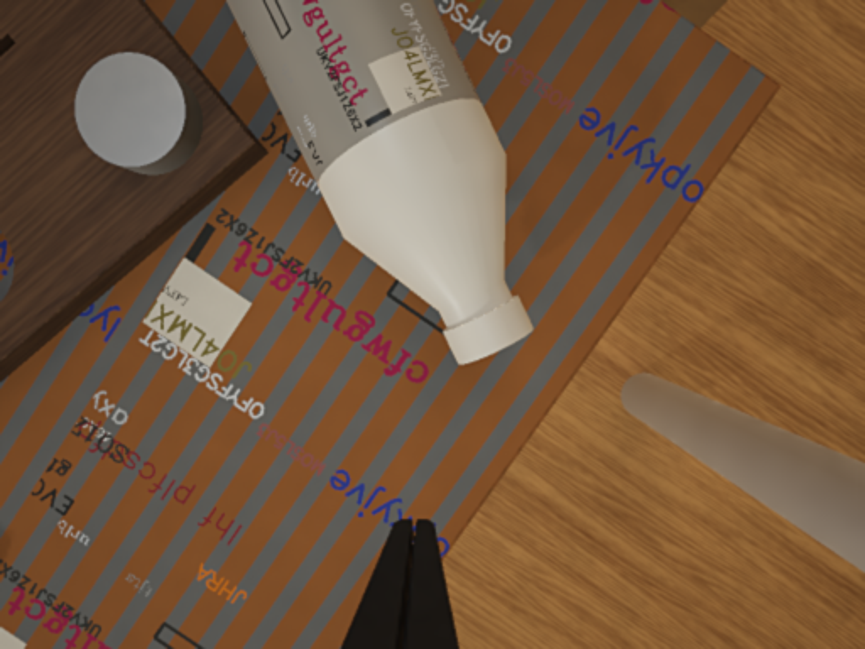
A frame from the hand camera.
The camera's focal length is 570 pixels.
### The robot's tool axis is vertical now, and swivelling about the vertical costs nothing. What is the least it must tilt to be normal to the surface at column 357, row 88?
9°

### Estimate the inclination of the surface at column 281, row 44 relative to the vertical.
51°

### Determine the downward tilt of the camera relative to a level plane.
86°

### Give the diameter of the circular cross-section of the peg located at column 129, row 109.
40 mm

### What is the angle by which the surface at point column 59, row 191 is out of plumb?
90°

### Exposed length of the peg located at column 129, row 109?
15 mm

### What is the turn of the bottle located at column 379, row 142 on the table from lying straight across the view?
64°

